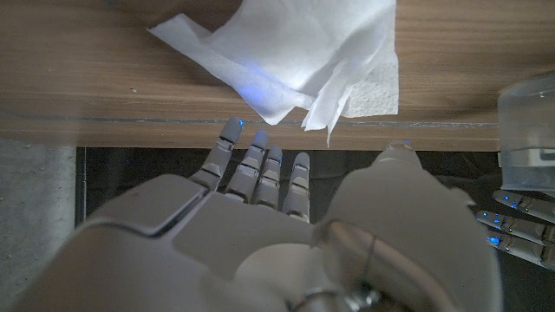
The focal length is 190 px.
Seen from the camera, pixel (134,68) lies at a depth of 6.4 inches.
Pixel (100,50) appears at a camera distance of 5.5 inches.
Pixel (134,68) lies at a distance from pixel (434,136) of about 20.0 inches.
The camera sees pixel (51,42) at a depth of 5.2 inches.
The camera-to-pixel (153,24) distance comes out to 4.6 inches.
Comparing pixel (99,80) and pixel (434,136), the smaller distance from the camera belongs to pixel (99,80).
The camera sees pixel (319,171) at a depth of 22.4 inches.
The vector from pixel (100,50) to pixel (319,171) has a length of 19.8 inches.
